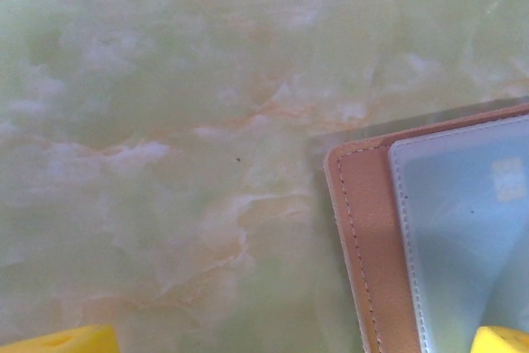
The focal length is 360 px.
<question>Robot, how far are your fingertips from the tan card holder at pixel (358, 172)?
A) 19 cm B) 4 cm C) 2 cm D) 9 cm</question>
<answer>B</answer>
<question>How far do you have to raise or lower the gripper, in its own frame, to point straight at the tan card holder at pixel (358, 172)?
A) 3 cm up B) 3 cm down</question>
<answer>A</answer>
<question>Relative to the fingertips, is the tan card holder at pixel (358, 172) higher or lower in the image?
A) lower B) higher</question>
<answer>B</answer>
